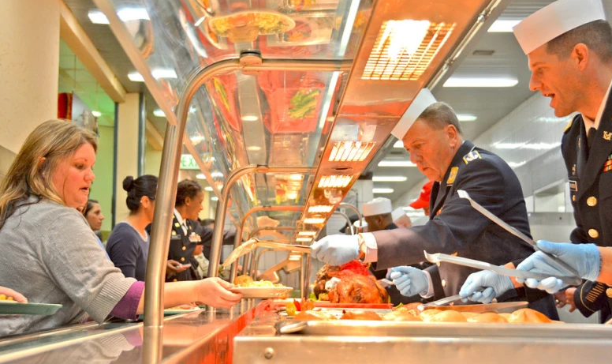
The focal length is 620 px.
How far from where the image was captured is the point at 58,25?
588 cm

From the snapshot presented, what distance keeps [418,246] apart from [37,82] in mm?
4161

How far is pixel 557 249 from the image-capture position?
1.54 meters

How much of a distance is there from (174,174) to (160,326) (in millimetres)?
368

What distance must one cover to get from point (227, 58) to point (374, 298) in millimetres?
2080

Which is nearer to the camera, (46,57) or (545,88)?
(545,88)

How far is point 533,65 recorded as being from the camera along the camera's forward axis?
2270mm

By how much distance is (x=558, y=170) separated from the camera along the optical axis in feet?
28.1

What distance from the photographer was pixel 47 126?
1940 millimetres

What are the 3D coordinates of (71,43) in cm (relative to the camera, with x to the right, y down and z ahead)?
(-265, -157, 702)

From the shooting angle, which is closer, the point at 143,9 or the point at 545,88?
the point at 143,9

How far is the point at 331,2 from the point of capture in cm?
147

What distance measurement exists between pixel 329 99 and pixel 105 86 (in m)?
7.32

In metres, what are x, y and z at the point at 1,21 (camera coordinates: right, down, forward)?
(-2.18, -1.14, 4.43)

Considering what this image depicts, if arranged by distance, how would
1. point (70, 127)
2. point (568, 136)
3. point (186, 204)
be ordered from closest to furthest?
point (70, 127) → point (568, 136) → point (186, 204)

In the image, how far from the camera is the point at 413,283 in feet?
9.36

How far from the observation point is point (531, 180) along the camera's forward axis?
999 cm

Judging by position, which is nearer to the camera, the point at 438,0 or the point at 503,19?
the point at 438,0

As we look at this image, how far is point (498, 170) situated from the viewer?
261 cm

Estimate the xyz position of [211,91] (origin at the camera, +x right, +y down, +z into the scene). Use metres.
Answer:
(-0.32, -0.30, 2.09)

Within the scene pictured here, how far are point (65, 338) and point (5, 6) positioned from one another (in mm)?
3967

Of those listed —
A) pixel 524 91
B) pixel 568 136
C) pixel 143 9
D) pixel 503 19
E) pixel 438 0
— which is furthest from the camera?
pixel 524 91

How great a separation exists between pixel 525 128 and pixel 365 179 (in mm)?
4184
